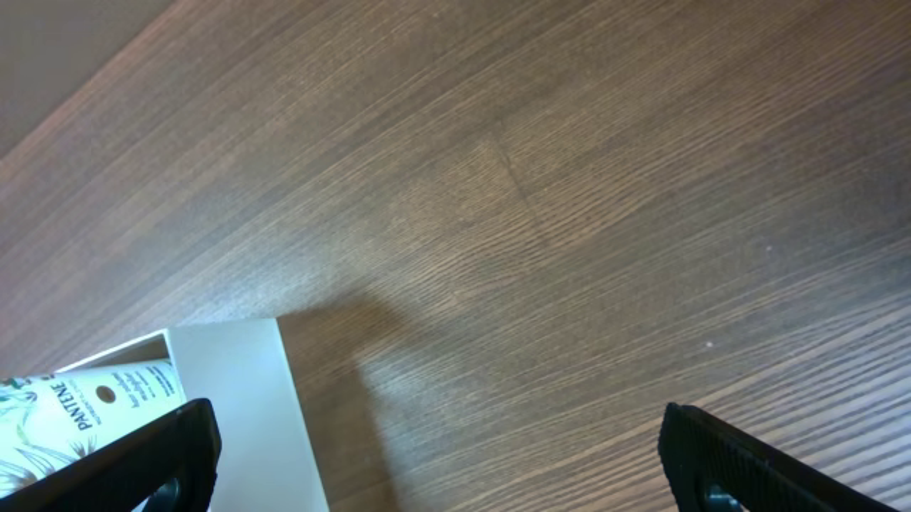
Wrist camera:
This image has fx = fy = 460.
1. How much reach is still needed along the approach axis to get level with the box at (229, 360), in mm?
182 millimeters
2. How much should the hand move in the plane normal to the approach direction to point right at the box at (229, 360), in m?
left: 0.152 meters and down: 0.125 meters
